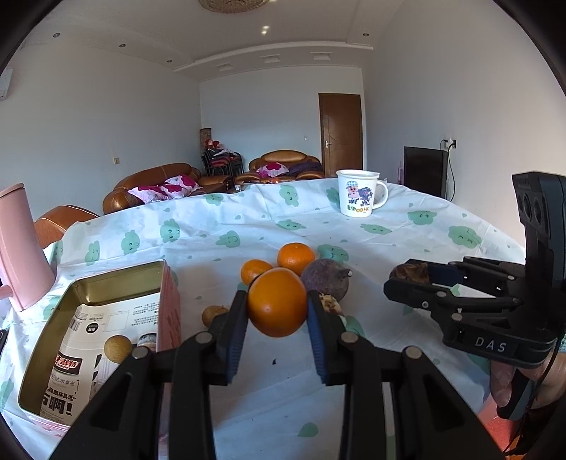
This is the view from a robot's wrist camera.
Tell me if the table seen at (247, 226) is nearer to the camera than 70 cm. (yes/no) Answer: Yes
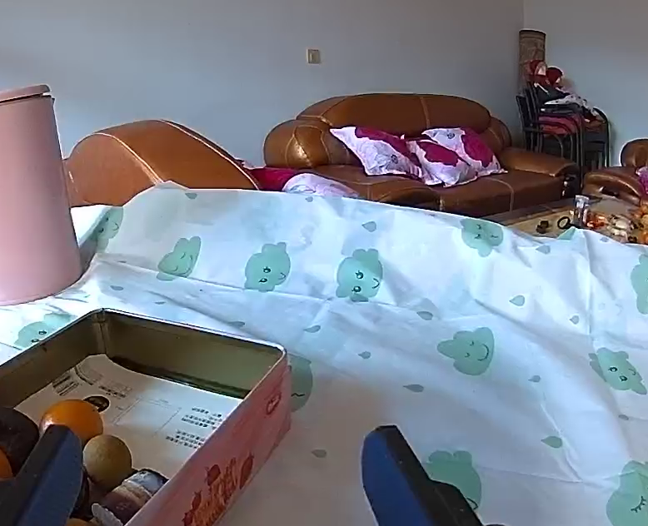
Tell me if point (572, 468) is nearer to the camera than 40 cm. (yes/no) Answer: Yes
